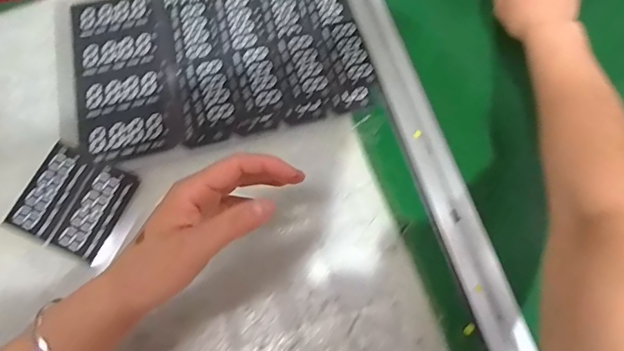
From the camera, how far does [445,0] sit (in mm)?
533

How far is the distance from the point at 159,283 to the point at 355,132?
0.246 meters

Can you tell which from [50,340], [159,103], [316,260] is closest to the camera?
[50,340]

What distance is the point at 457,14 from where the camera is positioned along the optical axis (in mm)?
530

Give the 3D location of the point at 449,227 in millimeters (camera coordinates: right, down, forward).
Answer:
(143, 53, 417)

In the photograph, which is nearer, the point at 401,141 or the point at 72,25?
the point at 401,141

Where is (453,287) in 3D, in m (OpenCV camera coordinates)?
(0.139, 0.109, 0.400)

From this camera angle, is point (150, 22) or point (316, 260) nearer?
point (316, 260)

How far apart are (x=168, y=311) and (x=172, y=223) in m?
0.169

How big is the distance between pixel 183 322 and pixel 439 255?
9.82 inches

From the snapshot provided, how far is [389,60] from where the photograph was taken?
1.506 feet

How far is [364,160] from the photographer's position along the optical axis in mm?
431

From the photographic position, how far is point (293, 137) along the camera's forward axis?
44.1cm

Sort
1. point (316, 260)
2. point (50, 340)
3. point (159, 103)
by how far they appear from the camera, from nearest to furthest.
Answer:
point (50, 340), point (316, 260), point (159, 103)

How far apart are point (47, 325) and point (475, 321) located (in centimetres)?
33.8

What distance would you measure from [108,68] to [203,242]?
1.021ft

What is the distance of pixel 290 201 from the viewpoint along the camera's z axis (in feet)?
1.385

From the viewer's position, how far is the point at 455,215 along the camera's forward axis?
0.420 m

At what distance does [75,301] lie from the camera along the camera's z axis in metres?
0.289

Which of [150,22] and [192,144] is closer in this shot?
[192,144]

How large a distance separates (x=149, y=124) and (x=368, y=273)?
274 millimetres

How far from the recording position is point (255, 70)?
46.2cm

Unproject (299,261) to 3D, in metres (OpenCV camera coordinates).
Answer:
(-0.010, 0.082, 0.411)
